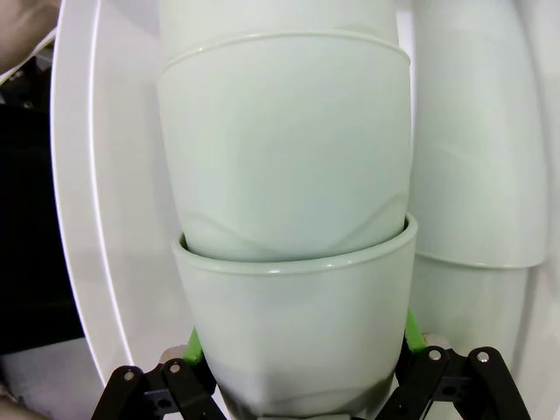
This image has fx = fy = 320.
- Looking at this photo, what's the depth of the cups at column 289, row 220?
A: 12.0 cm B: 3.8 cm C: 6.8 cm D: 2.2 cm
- C
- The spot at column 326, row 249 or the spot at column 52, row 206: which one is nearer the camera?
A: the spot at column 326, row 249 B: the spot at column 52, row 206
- A
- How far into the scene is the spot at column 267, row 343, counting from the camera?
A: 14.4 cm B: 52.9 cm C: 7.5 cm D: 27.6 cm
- C
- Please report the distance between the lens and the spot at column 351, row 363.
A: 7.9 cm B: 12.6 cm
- A
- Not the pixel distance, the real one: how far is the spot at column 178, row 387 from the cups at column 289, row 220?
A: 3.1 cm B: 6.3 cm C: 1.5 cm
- B
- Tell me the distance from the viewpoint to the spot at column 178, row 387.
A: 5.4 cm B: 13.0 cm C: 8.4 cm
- C
